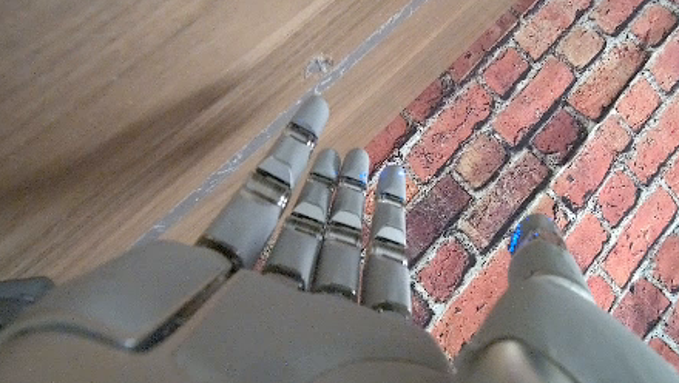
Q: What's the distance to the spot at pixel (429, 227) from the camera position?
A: 52.0 cm
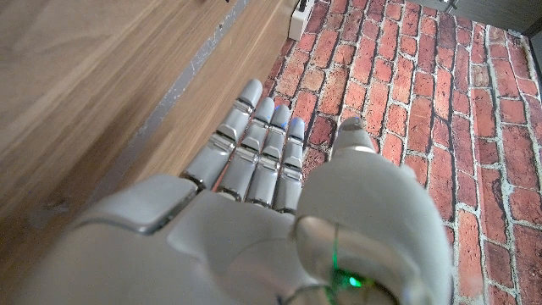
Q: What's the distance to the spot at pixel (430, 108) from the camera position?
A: 57.9 cm
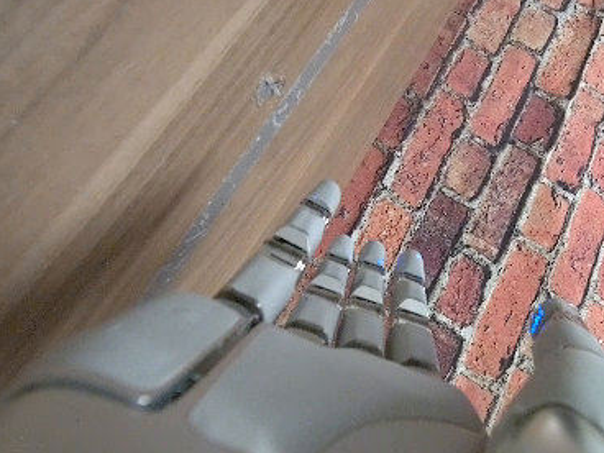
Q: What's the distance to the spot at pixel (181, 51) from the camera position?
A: 16.9 cm
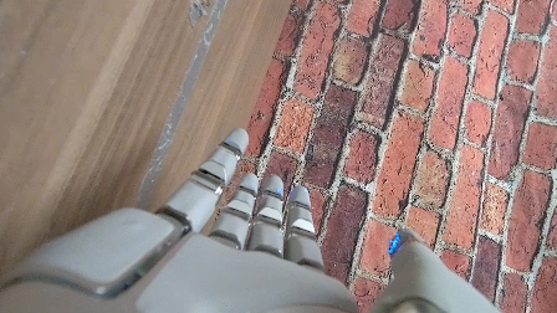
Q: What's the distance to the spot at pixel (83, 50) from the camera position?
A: 12.7 cm
